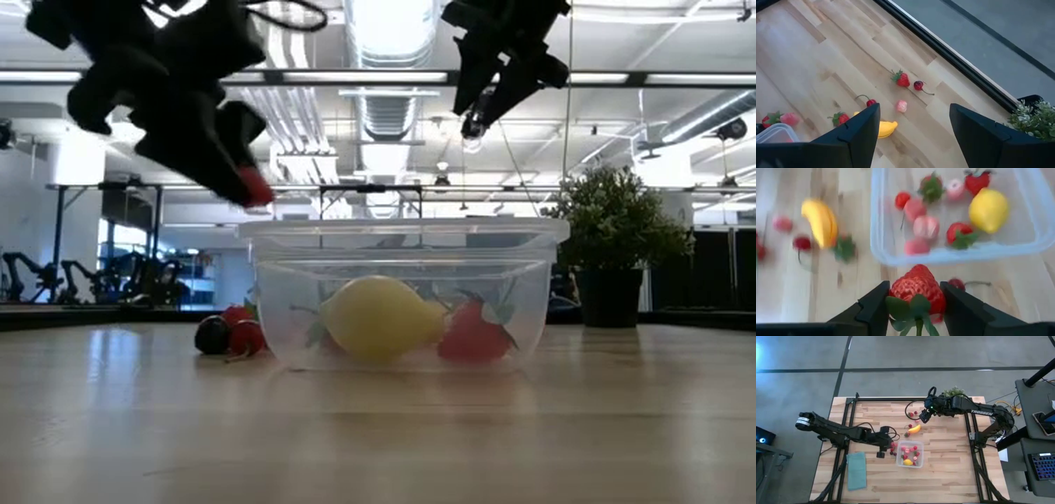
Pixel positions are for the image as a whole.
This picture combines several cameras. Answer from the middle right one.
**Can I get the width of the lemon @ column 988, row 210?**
1.7 inches

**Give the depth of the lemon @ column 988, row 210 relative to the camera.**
7.4 inches

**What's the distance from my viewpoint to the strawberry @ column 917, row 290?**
3.4 inches

